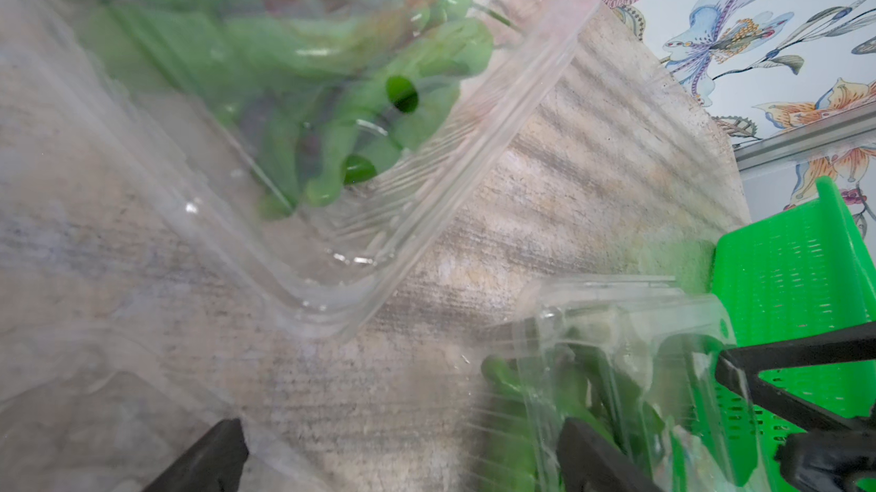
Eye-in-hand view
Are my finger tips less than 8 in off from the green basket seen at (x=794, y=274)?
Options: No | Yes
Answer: No
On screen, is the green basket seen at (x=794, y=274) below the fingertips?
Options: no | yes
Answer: no
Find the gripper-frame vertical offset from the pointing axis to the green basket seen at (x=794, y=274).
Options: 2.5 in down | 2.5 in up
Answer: 2.5 in down
